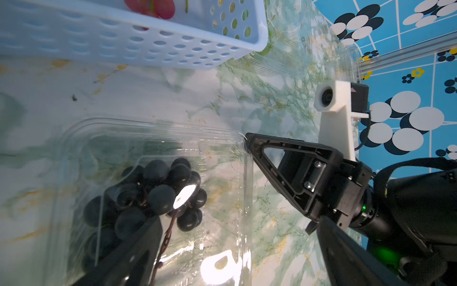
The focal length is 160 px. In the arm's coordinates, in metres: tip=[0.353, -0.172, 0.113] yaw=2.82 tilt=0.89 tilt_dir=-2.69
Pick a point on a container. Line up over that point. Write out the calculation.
Container: at (91, 30)
Where the gripper would land: (190, 201)
Error right in the image: about -0.071 m
Error up in the image: about 0.104 m
Image right, in the arm's axes = (cos(yaw), sin(yaw)) = (cos(2.82), sin(2.82)) = (-0.949, 0.316)
Image up, in the arm's axes = (-sin(yaw), cos(yaw)) = (-0.316, -0.949)
Move = error right * image right + error up * image up = -0.071 * (-0.949, 0.316) + 0.104 * (-0.316, -0.949) = (0.035, -0.121) m
Target = tip + move = (0.353, -0.172) + (0.035, -0.121) = (0.388, -0.293) m
Length of the move = sqrt(0.035^2 + (-0.121)^2) = 0.126 m
Lined up before moving (within 0.02 m)? 0.126 >= 0.02, so no
